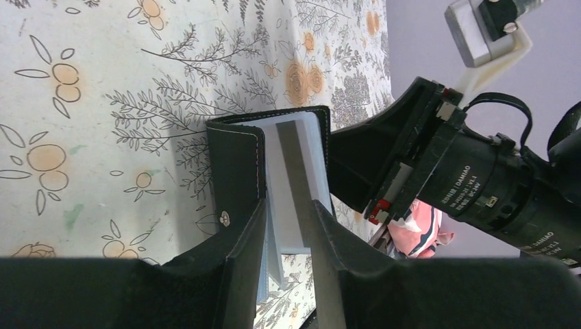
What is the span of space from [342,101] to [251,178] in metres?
0.263

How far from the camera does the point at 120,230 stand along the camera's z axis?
145 mm

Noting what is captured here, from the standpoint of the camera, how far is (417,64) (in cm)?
59.8

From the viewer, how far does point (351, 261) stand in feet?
0.239

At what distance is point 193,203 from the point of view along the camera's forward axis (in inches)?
7.18

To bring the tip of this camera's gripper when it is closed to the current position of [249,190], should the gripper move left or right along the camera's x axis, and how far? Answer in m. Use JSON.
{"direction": "left", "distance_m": 0.020}

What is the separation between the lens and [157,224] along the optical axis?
162mm

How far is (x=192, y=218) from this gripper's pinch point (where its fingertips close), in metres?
0.069

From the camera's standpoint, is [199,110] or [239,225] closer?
[239,225]

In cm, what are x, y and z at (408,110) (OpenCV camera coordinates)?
(7.3, -3.6, 18.6)

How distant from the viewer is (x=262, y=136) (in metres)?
0.140

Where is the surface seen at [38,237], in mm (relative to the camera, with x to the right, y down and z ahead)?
(-102, 28, 117)

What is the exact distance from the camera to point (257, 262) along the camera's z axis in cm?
11.2

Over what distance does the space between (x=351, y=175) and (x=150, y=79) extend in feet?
0.478

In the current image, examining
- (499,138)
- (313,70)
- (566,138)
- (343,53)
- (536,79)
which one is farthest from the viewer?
(536,79)

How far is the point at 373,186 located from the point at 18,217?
187mm

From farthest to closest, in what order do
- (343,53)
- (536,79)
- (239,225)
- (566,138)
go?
(536,79), (343,53), (566,138), (239,225)

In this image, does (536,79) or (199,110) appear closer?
(199,110)

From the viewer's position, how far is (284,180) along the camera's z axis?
16.3cm

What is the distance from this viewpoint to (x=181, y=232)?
0.175 meters

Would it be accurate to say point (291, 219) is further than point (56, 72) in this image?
Yes

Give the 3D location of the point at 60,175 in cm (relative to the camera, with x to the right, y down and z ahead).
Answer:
(-9.8, 0.3, 12.4)

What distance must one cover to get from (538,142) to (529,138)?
0.052 ft

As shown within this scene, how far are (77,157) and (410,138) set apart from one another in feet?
0.592

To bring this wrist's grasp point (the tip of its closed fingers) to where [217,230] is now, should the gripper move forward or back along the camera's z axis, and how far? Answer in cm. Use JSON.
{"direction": "forward", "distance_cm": 5.0}

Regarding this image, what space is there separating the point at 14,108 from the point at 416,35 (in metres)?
0.645

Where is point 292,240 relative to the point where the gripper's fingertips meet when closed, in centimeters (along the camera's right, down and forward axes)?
(0.3, 2.4, 2.2)
